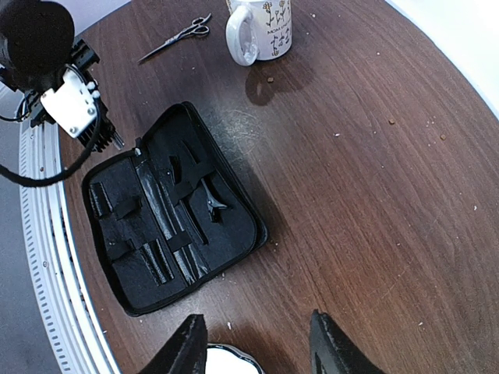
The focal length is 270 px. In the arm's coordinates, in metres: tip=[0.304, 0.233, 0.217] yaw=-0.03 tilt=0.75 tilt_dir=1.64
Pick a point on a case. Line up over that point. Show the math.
Case: at (174, 217)
Where the gripper would land: (275, 292)
Offset right in the picture ≈ -0.122 m
Offset up in the picture ≈ 0.090 m
Picture right, in the arm's axes = (cos(yaw), sin(yaw)) = (cos(-0.03), sin(-0.03)) = (1.000, -0.030)
Picture up, in the arm's axes = (-sin(yaw), cos(yaw)) = (0.030, 1.000)
Move = offset right · picture right + offset up · picture up = -0.122 · (1.000, -0.030) + 0.090 · (0.030, 1.000) = (-0.119, 0.094) m
Target = tip + move = (0.304, 0.233) + (-0.119, 0.094) = (0.185, 0.327) m
Distance to move = √((-0.119)² + 0.094²) = 0.152 m
Already lined up (within 0.02 m)? 0.152 ≥ 0.02, so no
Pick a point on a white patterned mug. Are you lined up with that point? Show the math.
White patterned mug: at (259, 31)
Where the gripper would land: (275, 292)
Offset right in the picture ≈ -0.002 m
Offset up in the picture ≈ 0.321 m
Picture right, in the arm's axes = (cos(yaw), sin(yaw)) = (cos(-0.03), sin(-0.03)) = (1.000, -0.030)
Picture up, in the arm's axes = (-sin(yaw), cos(yaw)) = (0.030, 1.000)
Move = offset right · picture right + offset up · picture up = -0.002 · (1.000, -0.030) + 0.321 · (0.030, 1.000) = (0.008, 0.321) m
Target = tip + move = (0.304, 0.233) + (0.008, 0.321) = (0.312, 0.554) m
Distance to move = √(0.008² + 0.321²) = 0.321 m
Lined up (within 0.02 m)? 0.321 ≥ 0.02, so no
